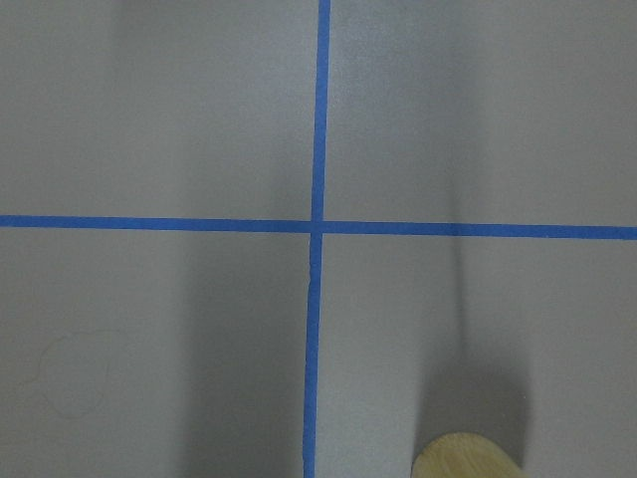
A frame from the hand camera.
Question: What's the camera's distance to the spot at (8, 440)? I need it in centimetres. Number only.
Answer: 38.0

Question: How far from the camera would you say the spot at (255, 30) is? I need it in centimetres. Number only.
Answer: 39.9

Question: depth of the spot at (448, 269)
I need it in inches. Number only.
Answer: 14.5

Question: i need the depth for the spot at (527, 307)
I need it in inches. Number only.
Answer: 14.2

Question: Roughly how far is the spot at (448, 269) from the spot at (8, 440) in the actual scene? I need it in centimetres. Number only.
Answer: 38.9

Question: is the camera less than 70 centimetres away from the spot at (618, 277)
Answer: Yes

